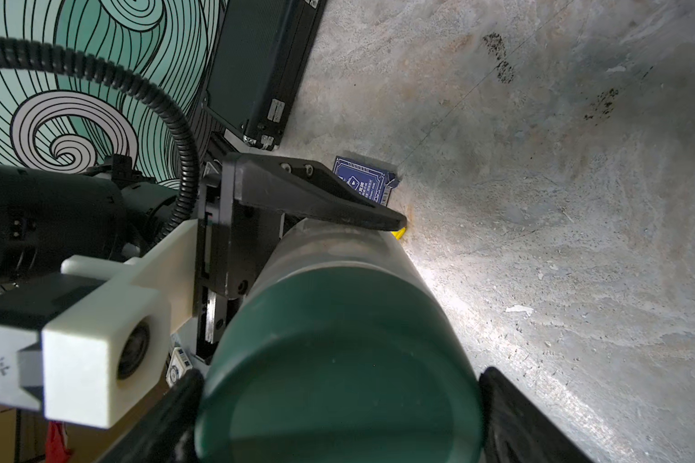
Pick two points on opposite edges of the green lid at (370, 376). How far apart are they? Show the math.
True span ≈ 7.0 cm
Opposite edges: (207, 376), (474, 376)
Apparent span = 474 − 207 = 267 px
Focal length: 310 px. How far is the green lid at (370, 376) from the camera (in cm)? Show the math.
Distance = focal length × true span ÷ apparent span = 310 × 7.0 ÷ 267 = 8.1 cm
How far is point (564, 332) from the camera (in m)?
0.261
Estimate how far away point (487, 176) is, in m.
0.309
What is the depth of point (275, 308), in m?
0.082
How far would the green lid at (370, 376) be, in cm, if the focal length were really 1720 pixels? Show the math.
Distance = focal length × true span ÷ apparent span = 1720 × 7.0 ÷ 267 = 45.1 cm
